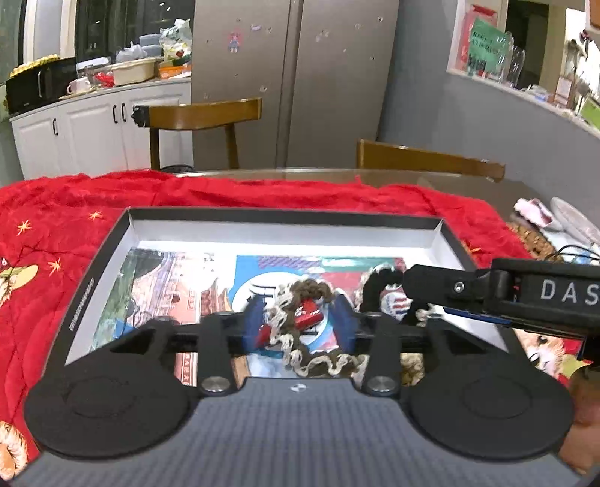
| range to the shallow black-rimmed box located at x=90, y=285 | 169 mm |
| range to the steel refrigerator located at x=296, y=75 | 1092 mm |
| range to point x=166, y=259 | 231 mm |
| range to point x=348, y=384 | 60 mm |
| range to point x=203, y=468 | 34 mm |
